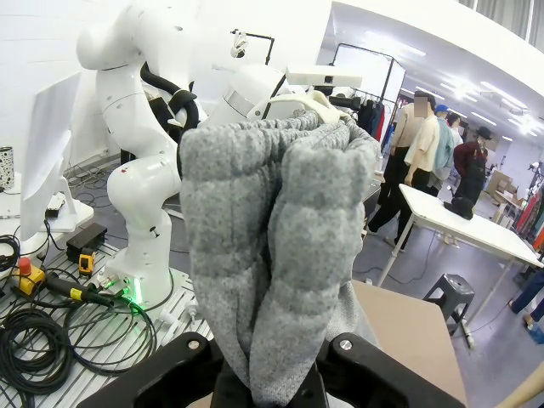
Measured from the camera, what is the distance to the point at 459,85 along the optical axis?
4.76 metres

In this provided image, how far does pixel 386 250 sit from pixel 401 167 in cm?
123.3

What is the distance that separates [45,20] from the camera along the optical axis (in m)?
1.48

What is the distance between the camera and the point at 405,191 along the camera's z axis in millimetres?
1984

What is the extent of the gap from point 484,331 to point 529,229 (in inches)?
97.05

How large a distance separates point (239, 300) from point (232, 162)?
0.03 metres

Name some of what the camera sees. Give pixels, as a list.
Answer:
- pants (273, 246)

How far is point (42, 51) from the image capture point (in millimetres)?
1615

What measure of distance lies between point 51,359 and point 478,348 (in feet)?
8.74

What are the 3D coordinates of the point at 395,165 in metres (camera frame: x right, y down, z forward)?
(1.588, -0.602, 3.726)

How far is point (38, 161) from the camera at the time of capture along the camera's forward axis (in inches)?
23.32

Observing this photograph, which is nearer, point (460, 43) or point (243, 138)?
point (243, 138)

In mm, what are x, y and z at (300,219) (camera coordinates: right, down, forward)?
(6, 2, 65)

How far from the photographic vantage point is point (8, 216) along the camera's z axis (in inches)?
28.68

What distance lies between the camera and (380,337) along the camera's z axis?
0.66 metres

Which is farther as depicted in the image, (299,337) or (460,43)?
(460,43)

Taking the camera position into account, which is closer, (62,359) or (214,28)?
(62,359)

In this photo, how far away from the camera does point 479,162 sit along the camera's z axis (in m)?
3.13
